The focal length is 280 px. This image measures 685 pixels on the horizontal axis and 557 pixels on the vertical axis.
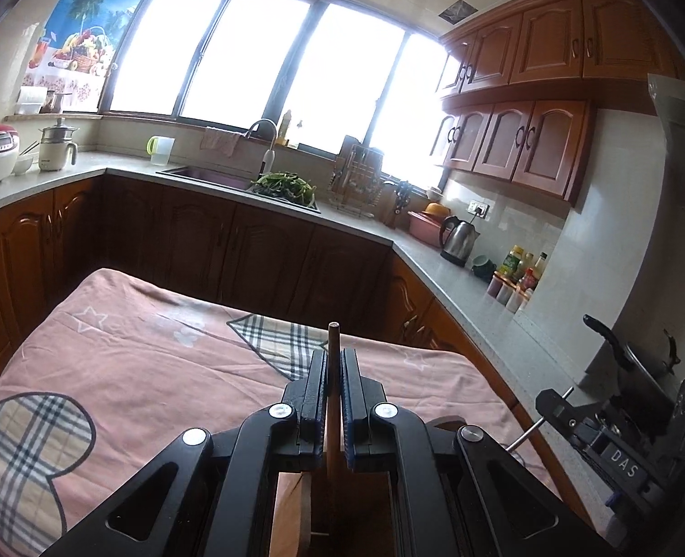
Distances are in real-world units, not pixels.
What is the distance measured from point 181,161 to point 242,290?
928 millimetres

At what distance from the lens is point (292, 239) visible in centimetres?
119.6

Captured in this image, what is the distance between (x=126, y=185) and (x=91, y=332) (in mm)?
1041

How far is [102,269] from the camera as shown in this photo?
369 millimetres

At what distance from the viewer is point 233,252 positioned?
118.0cm

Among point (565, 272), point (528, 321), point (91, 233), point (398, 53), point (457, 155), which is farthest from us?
point (398, 53)

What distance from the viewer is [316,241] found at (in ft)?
3.98

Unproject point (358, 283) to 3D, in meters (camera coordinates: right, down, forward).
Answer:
(0.075, 0.025, 1.316)

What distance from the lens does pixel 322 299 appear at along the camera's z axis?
1335 millimetres

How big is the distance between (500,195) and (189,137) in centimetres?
184.5

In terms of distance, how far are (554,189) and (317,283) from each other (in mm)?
1074

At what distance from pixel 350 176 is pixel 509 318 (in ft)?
3.52

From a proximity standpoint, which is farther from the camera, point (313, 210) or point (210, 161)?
point (210, 161)

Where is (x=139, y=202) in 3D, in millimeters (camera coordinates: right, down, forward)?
(-897, -347, 981)

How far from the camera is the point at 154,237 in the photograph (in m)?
1.07

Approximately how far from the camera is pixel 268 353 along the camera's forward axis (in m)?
0.39

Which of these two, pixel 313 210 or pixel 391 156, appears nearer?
pixel 313 210

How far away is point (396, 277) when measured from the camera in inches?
45.14

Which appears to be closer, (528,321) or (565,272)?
(565,272)

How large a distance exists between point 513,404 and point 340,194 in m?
1.32

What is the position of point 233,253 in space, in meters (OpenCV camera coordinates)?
(-0.483, -0.113, 1.183)

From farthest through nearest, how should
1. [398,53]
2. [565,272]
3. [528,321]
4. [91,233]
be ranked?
[398,53] > [91,233] > [528,321] > [565,272]

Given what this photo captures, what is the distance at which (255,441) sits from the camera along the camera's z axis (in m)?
0.06
